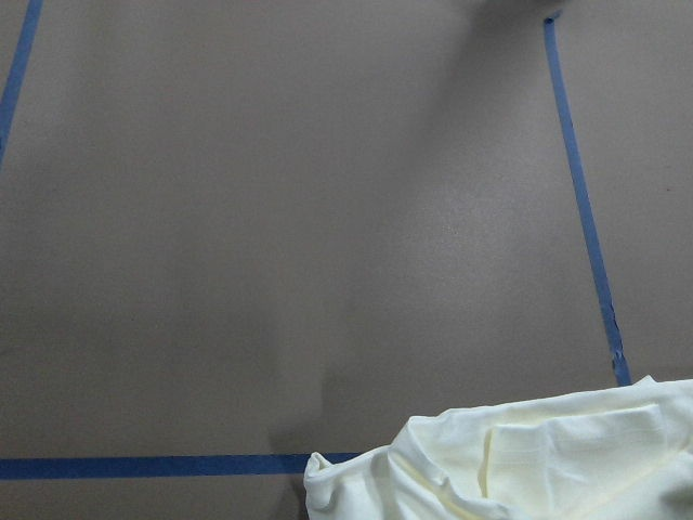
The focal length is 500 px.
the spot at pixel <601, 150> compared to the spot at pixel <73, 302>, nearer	the spot at pixel <73, 302>
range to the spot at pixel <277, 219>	32.8 centimetres
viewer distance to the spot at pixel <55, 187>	31.5 centimetres
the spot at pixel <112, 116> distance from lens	33.9 centimetres
